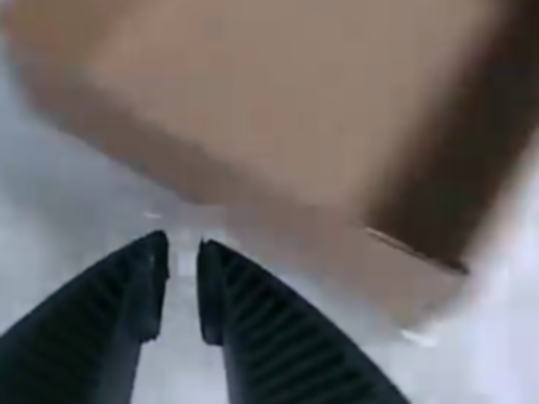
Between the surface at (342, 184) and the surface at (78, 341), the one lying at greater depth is the surface at (342, 184).
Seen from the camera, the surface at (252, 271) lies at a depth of 13.1 centimetres.
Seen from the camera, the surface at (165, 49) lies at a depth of 26.6 centimetres.
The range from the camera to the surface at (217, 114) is 25.2 centimetres.
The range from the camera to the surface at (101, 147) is 23.4 centimetres.
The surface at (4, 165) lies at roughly 23.0 centimetres from the camera.
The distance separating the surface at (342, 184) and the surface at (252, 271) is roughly 11.6 centimetres.
